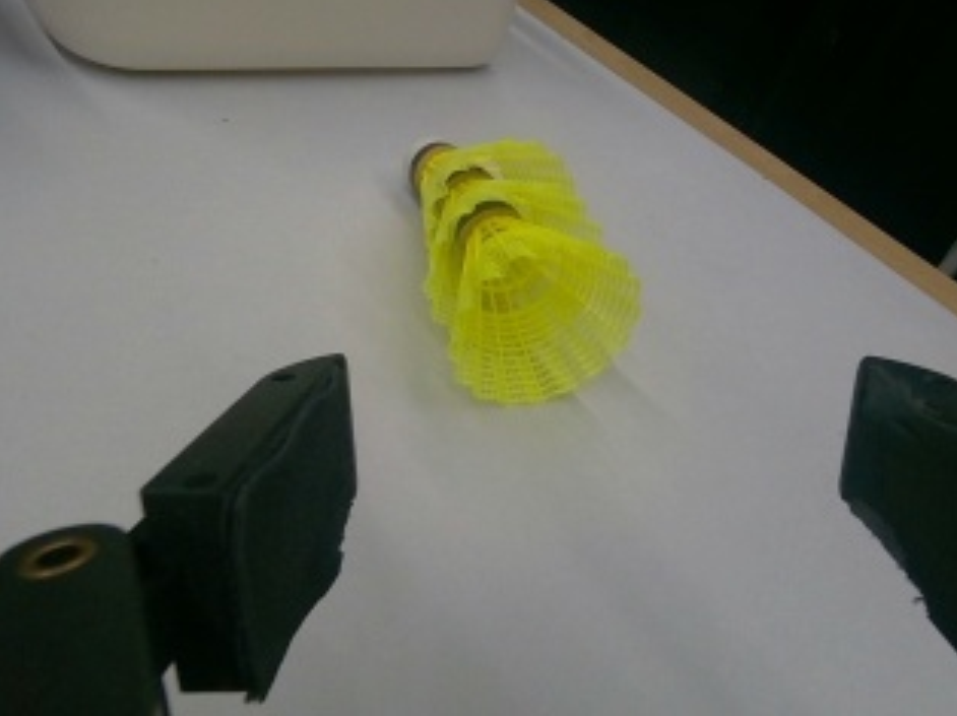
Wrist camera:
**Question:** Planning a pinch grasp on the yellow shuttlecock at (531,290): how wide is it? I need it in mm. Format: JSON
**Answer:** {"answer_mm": 67}

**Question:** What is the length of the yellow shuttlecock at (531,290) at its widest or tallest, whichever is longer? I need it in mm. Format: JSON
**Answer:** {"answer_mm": 97}

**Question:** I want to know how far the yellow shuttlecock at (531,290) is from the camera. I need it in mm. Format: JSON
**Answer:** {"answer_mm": 232}

